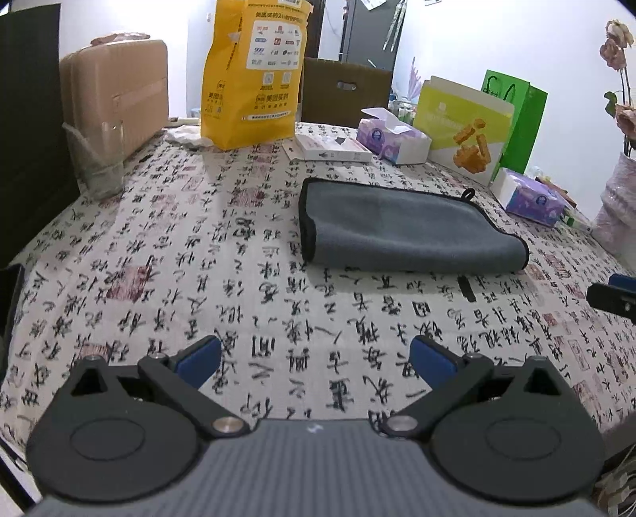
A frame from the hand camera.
Prompt: what depth is the yellow-green box @ column 461, row 127 at
I need it in cm. Just the number.
Response: 51.8

Prompt: hey which is further back, the green bag @ column 521, row 119 or the tan case @ column 119, row 88
Response: green bag

Prompt: what depth is the calligraphy-print tablecloth @ column 199, row 255 at
I need it in cm. Just the number.
Response: 28.3

Prompt: How far off is the flat white box @ column 332, row 147 from whoever took this picture (cm)? Just the number.
Response: 50.1

Prompt: Distance from camera: which is greater, the yellow bag @ column 254, row 72 or the grey towel @ column 402, row 229?
Response: yellow bag

Prompt: Give the depth of the point at column 316, row 320 relative to the camera. I need it in cm. Just the number.
Response: 24.1

Prompt: What's the distance from my viewpoint to the point at column 265, row 331 (cm)? Just the number.
Response: 22.6

